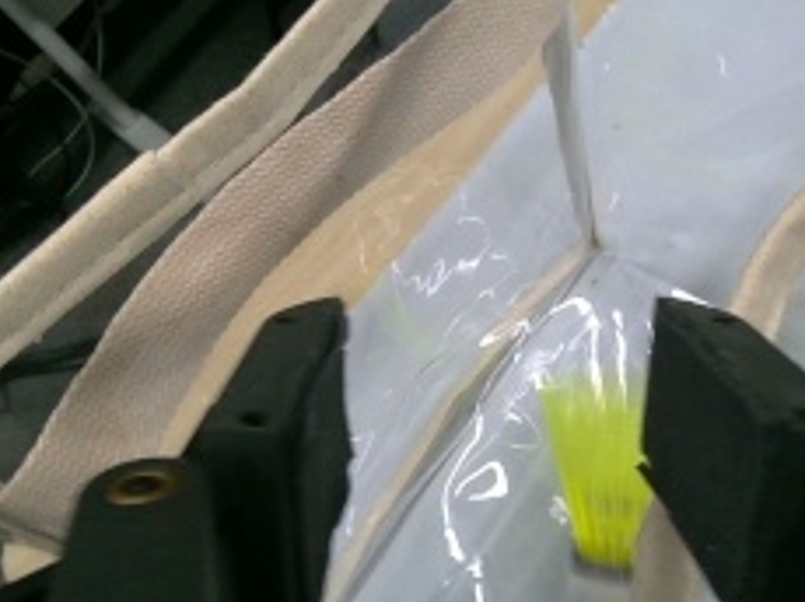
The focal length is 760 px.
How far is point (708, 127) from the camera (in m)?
0.341
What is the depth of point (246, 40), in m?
1.561
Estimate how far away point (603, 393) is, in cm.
30.2
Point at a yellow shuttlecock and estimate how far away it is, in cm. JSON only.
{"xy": [593, 411], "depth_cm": 30.1}
